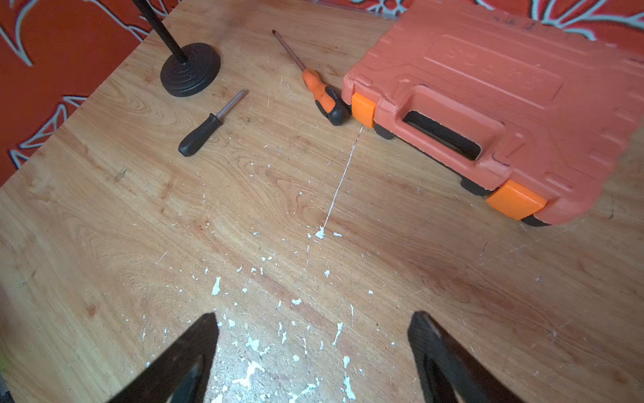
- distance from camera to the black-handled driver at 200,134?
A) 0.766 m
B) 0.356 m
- B
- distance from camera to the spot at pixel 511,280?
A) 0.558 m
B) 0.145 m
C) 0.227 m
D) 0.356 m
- C
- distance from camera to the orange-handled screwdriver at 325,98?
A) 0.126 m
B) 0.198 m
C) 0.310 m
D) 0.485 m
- C
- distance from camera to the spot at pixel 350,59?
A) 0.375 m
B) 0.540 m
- A
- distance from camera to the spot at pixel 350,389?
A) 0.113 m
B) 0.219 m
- B
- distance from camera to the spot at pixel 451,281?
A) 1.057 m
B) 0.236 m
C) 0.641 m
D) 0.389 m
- B
